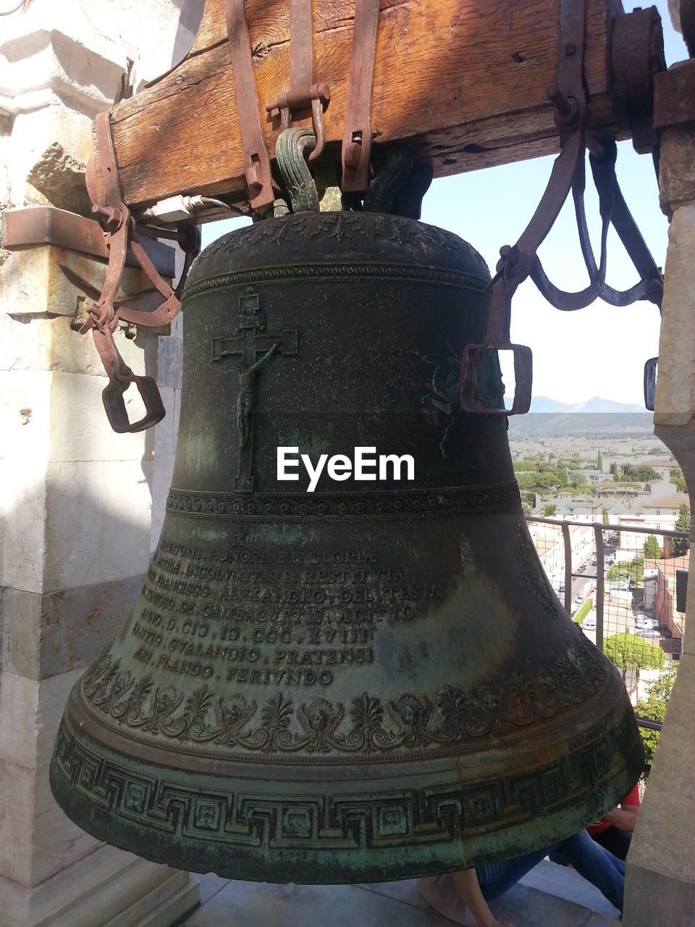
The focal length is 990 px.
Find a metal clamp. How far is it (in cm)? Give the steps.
Location: (110, 287)
Edge pixels: (105, 112), (135, 429)
Apparent span = sqrt((135 - 105)**2 + (429 - 112)**2) = 318 px
Physical span ~ 63.2 cm
Depth = focal length * physical span / apparent span = 990 * 63.2 / 318 = 196.8 cm
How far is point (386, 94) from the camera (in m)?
1.647
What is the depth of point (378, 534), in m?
1.484
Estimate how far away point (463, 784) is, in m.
1.371
